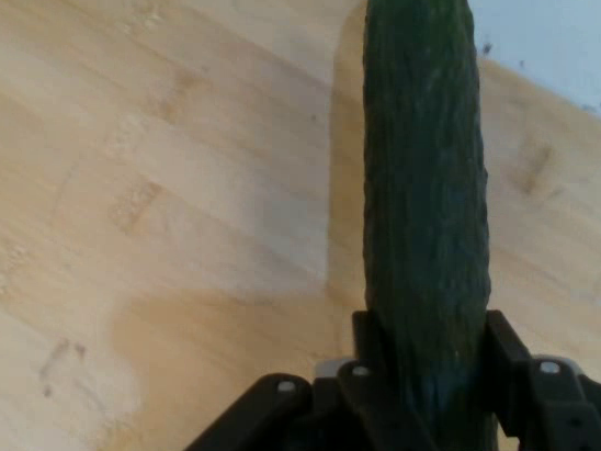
Can you tell me which is farther away, the spot at pixel x=373, y=296 or the spot at pixel x=330, y=76?
the spot at pixel x=330, y=76
Estimate the camera's range to the spot at pixel x=57, y=393. (Unit: centimeters)
about 25.0 cm
I'd like the distance from the camera to the spot at pixel x=424, y=406. (Unit: centimeters)
about 15.5 cm
What distance separates the spot at pixel x=574, y=263 from the camera? (Unit: centimeters)
about 26.7 cm
What is the true 3D distance from the spot at pixel x=546, y=336 to the spot at pixel x=57, y=393? (Unit: centimeters)
about 18.8 cm
